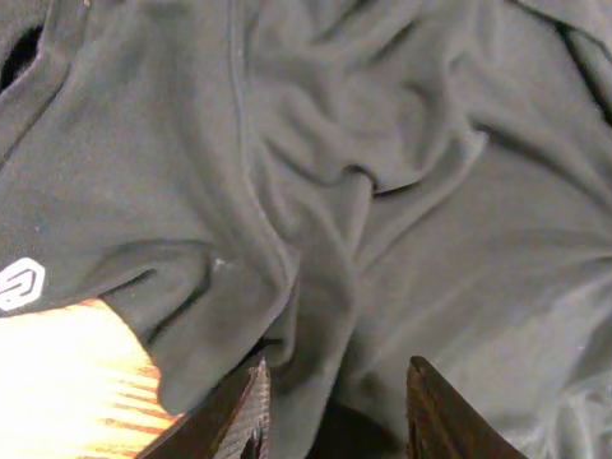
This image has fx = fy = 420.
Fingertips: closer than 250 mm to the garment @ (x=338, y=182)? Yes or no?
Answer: Yes
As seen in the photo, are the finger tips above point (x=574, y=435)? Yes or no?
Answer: Yes
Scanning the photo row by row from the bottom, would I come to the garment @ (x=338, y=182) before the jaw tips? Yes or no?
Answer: No
